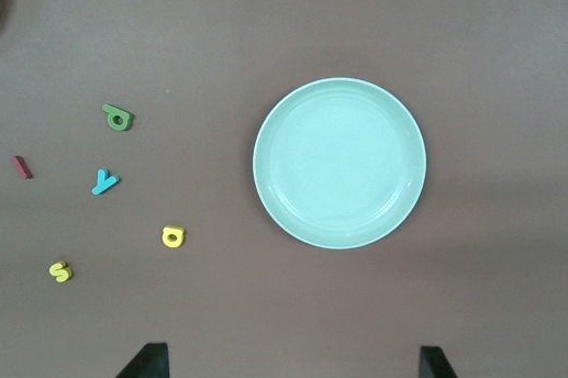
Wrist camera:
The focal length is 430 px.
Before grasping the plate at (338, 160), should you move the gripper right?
yes
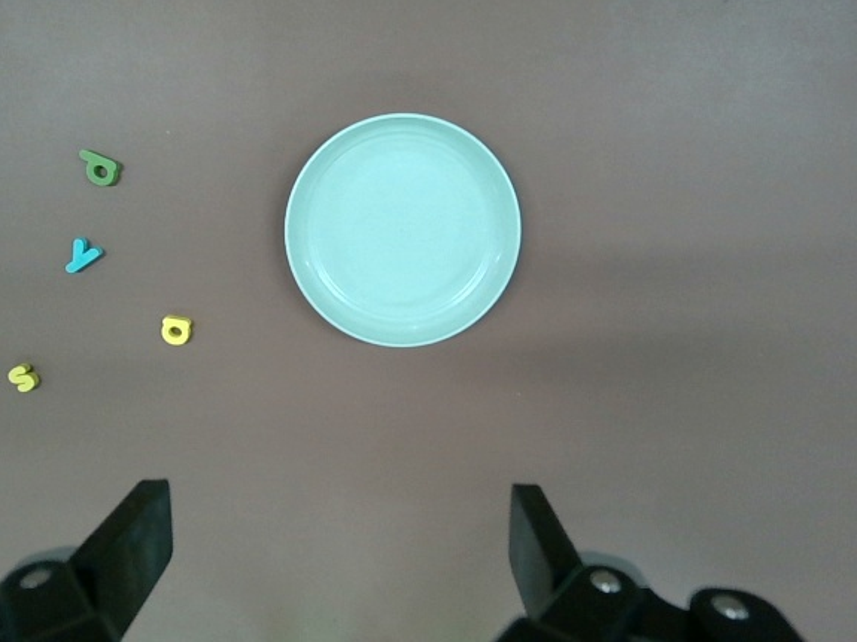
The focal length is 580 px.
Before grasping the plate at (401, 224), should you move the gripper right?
yes
